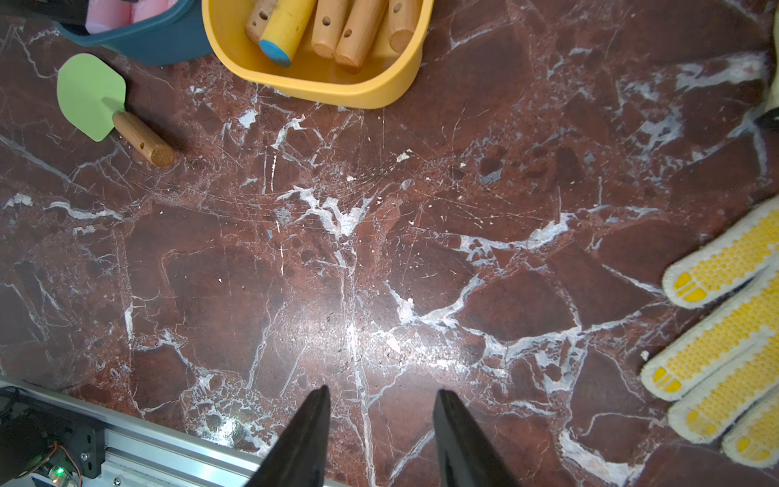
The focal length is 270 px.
If we only count the gripper's forward direction, how far is the yellow box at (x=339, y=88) from the fingertips? Roughly is fine. 14 cm
Would the hand remain short of the green shovel following a 40 cm forward move along its axis? no
How far apart sideways are the gripper tips and the green shovel, and in what direction? Roughly is fine. 32 cm left
What's the horizontal offset of the yellow box from the tool tip in this view? Roughly is fine. 3 cm left
